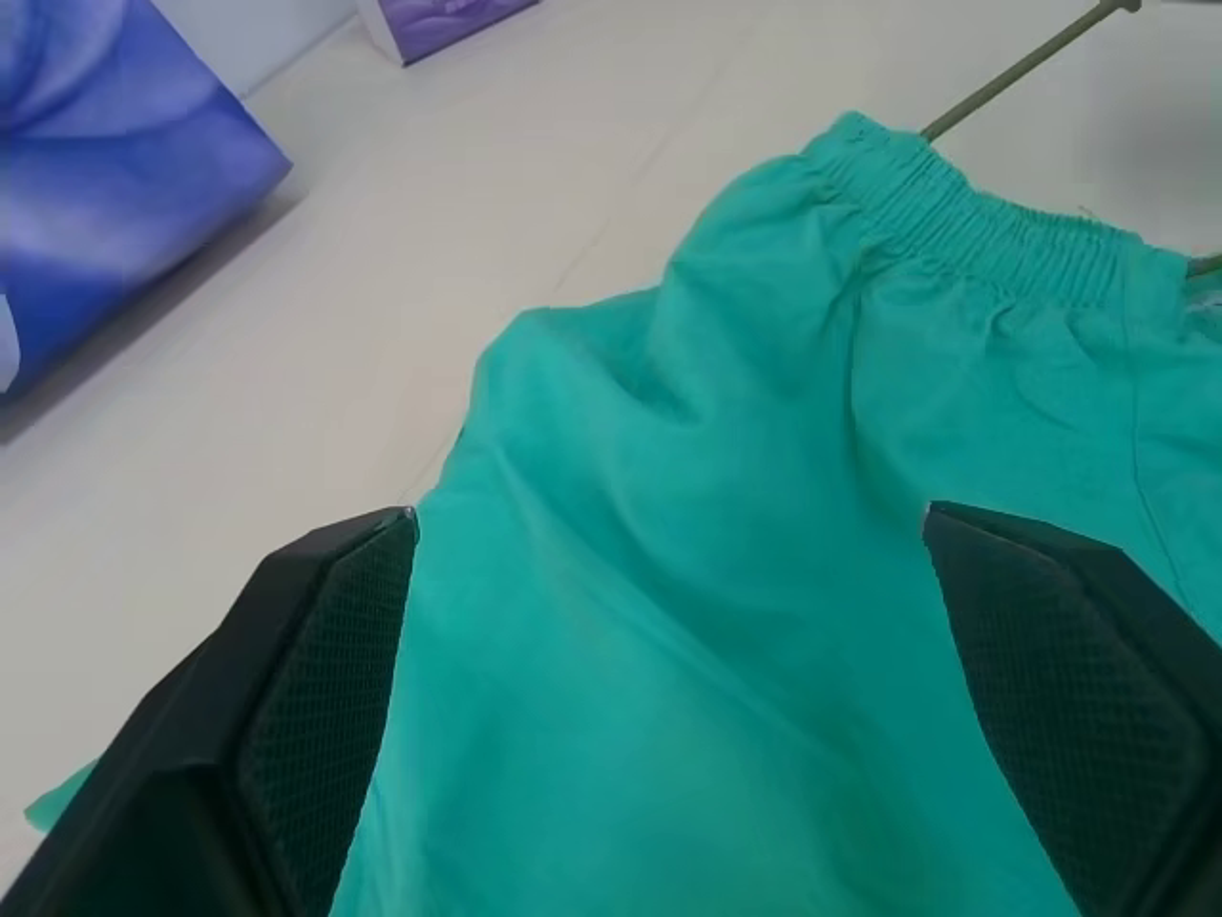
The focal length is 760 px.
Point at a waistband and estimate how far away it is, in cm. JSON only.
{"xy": [919, 201], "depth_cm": 22.6}
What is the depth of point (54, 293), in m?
0.339
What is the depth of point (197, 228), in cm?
38.6
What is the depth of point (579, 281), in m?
0.311
